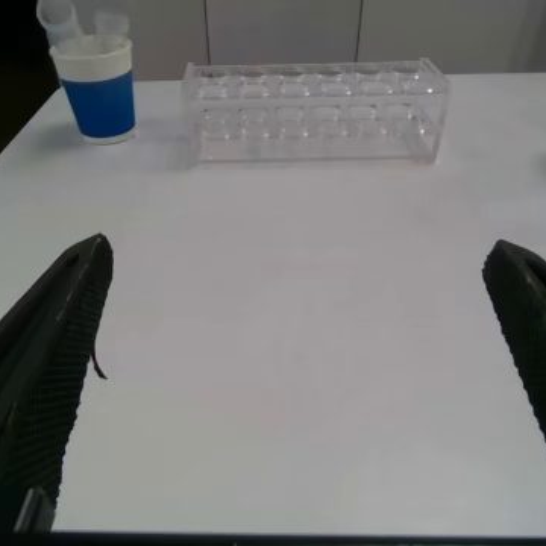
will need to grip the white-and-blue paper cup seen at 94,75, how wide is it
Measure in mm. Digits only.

63

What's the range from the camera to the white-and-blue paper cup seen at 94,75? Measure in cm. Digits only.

46.1

